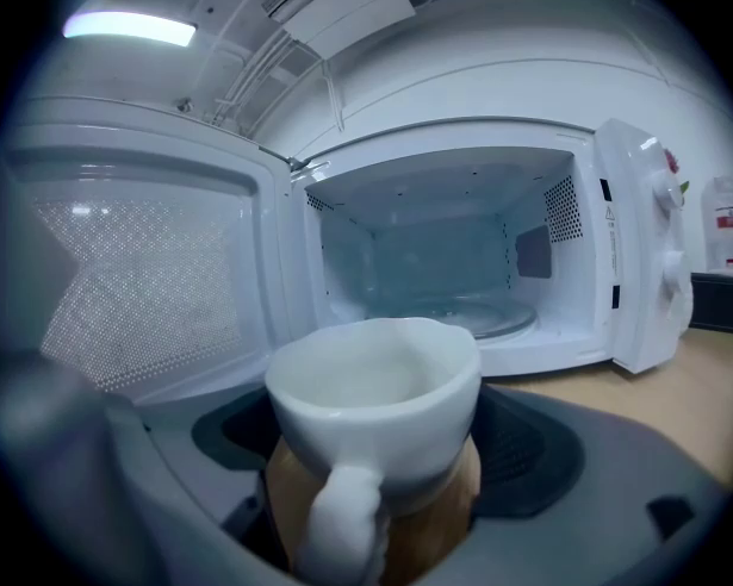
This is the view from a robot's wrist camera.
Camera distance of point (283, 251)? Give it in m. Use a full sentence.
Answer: The depth of point (283, 251) is 0.164 m.
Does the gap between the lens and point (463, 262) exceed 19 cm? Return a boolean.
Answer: true
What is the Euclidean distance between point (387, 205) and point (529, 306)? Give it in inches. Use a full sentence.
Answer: As the crow flies, point (387, 205) to point (529, 306) is 11.1 in.
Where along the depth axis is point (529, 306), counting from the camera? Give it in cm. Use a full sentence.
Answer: The distance between the lens and point (529, 306) is 21.4 cm.
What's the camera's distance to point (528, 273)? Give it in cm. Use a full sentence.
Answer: Point (528, 273) lies at roughly 22.4 cm from the camera.
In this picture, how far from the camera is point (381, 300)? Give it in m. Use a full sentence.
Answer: The range from the camera to point (381, 300) is 0.414 m.
